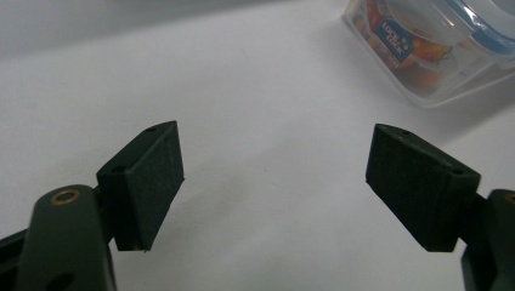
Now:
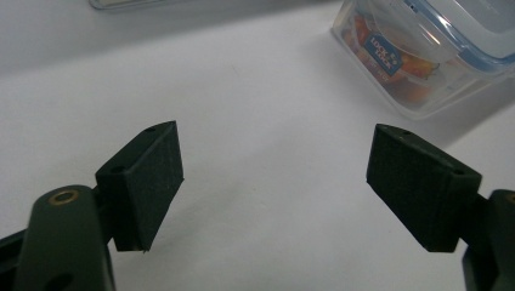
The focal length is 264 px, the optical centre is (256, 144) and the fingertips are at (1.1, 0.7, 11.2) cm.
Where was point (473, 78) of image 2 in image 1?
[487, 61]
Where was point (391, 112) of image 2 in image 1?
[401, 99]
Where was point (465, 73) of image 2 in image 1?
[479, 56]
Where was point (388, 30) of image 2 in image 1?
[400, 14]
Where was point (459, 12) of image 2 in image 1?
out of view
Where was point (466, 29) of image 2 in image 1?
[481, 10]
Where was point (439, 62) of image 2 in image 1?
[451, 45]
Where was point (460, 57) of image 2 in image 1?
[474, 38]
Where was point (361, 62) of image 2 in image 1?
[371, 48]
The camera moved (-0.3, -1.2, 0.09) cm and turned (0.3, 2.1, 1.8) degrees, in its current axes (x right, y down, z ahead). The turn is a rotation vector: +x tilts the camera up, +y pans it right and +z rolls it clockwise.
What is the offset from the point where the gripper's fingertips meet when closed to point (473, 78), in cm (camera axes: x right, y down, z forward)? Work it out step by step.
Match in image 1: (487, 61)
Lens distortion: small
Corrected for the turn = (487, 61) rotated by (-0.3, -2.1, -1.8) degrees = (468, 58)
Parallax in y = 58 - 78 = -20 px
Pixels from centre = 58 - 144 = -86 px
Depth = (focal length × move down - pixels from centre × move ahead) / parallax = (264 × (-1.2) - (-86) × 0.09) / (-20) = (-316.8 - (-7.74)) / (-20) = -309.06 / (-20) = 15.5 cm
Right of the camera ≈ 12.9 cm
Down from the camera ≈ -4.0 cm
From the fingertips = (right, down, depth) - fingertips = (12.9, -4.0, 15.5) - (1.1, 0.7, 11.2) = (11.8, -4.7, 4.3) cm
Between the fingers? no
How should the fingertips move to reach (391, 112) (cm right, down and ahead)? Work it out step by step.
Match in image 1: (401, 99)
Lens distortion: small
Corrected for the turn = (401, 99) rotated by (-0.3, -2.1, -1.8) degrees = (387, 97)
Parallax in y = 97 - 112 = -15 px
Pixels from centre = 97 - 144 = -47 px
Depth = (focal length × move down - pixels from centre × move ahead) / parallax = (264 × (-1.2) - (-47) × 0.09) / (-15) = (-316.8 - (-4.23)) / (-15) = -312.57 / (-15) = 20.8 cm
Right of the camera = (x - centre x) × depth / focal length = (391 - 256) × 20.8 / 264 = 10.6 cm
Down from the camera = (y - centre y) × depth / focal length = (112 - 144) × 20.8 / 264 = -2.5 cm
From the fingertips = (right, down, depth) - fingertips = (10.6, -2.5, 20.8) - (1.1, 0.7, 11.2) = (9.5, -3.2, 9.6) cm
Between the fingers? no
